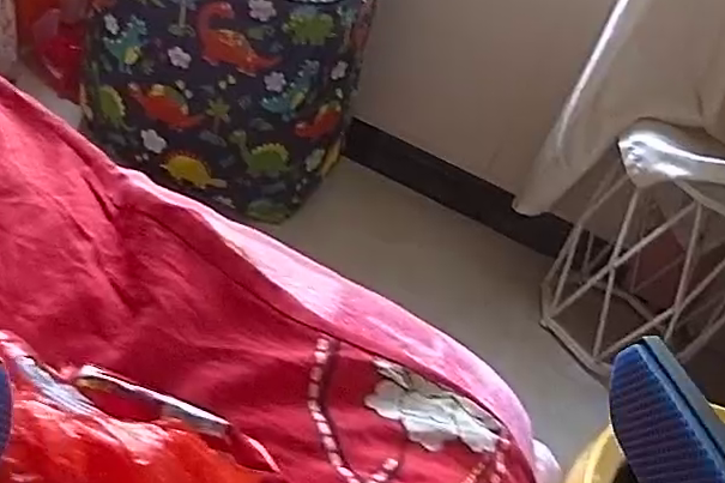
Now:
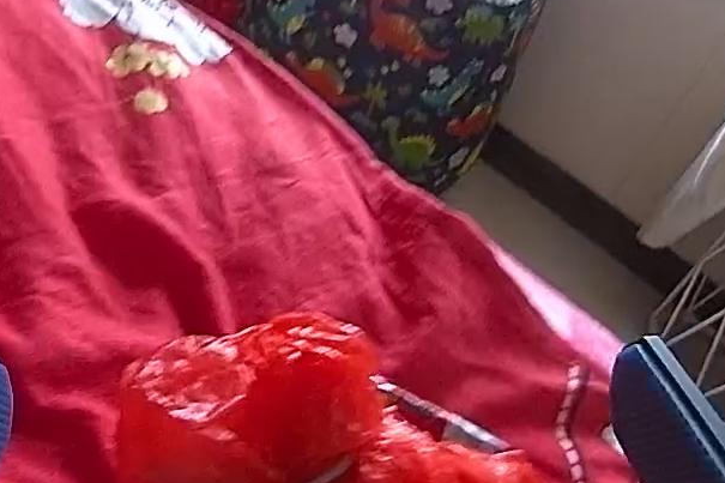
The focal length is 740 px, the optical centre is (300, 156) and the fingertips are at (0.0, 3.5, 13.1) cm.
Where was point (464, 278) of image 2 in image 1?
[189, 266]
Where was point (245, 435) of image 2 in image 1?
out of view
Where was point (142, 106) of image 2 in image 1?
out of view
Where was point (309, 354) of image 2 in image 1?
out of view
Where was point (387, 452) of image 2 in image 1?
[14, 422]
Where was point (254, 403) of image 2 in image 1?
out of view
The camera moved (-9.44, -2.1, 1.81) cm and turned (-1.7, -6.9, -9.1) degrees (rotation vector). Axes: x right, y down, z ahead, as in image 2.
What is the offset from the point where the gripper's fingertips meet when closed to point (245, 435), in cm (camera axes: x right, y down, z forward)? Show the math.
Same point in image 1: out of view, so can't triangulate
Estimated depth: about 17.9 cm
Right of the camera: about -1.4 cm
Down from the camera: about 7.1 cm
Offset = (right, down, depth) - fingertips = (-1.4, 7.1, 17.9) - (0.0, 3.5, 13.1) = (-1.4, 3.6, 4.8) cm
Between the fingers? no
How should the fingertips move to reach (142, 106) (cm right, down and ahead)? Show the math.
Same point in image 1: out of view, so can't triangulate
Estimated depth: about 36.3 cm
Right of the camera: about -7.9 cm
Down from the camera: about -2.5 cm
Offset = (right, down, depth) - fingertips = (-7.9, -2.5, 36.3) - (0.0, 3.5, 13.1) = (-7.9, -6.0, 23.2) cm
Between the fingers? no
